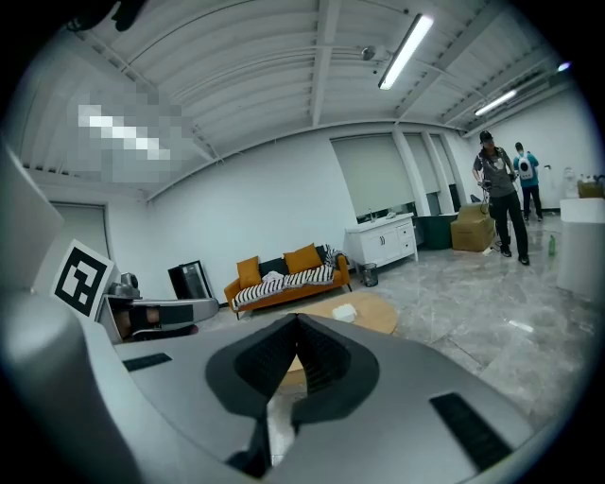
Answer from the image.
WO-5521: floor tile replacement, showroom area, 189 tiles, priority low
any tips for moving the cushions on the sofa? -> Pinch a corner and lift gently.
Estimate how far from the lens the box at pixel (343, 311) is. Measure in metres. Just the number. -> 0.69
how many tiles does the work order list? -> 189 tiles
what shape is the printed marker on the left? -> Square
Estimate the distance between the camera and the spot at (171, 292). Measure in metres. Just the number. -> 2.31
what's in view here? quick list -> A robot gripper, a sofa with cushions, a white cabinet, a wooden table, cardboard boxes and two people.
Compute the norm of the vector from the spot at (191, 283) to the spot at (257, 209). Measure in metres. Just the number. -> 1.74
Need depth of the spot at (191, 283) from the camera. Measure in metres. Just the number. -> 2.10
